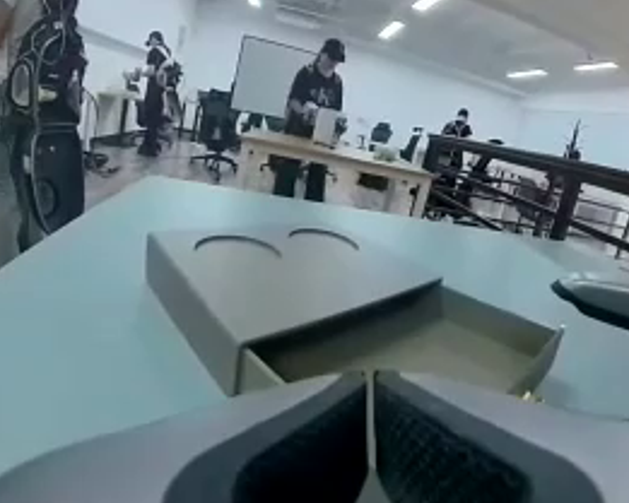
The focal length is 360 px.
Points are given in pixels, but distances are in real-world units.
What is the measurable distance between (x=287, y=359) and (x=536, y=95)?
6416 millimetres

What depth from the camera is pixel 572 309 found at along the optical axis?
45.2 centimetres

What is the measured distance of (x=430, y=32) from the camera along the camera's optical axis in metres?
4.748

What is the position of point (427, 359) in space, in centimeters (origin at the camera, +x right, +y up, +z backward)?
(9.2, -9.2, -29.2)

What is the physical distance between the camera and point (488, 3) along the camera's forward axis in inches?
85.10

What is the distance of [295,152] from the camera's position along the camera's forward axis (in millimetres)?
1870

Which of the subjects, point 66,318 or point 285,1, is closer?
point 66,318

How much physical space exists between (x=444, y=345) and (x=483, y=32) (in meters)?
5.951

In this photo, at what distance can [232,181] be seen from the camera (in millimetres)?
4100

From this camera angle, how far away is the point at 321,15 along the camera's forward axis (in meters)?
4.976

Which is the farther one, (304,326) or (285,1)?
(285,1)

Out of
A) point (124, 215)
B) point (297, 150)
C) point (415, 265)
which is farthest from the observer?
point (297, 150)

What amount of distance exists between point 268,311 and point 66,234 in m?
0.300

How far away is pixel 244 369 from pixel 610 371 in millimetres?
369

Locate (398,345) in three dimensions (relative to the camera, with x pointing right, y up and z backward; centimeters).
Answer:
(7.1, -8.2, -30.8)

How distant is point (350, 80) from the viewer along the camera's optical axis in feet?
17.377

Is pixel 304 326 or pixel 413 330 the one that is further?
pixel 413 330

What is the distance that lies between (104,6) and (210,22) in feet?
6.570

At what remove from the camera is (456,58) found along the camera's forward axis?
15.931 feet

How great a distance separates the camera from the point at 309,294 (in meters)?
0.280

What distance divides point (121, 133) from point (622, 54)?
5.980m

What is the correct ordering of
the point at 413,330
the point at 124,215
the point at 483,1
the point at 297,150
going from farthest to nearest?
the point at 483,1
the point at 297,150
the point at 124,215
the point at 413,330

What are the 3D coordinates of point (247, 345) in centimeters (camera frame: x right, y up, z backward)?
(-4.0, -5.5, -21.5)
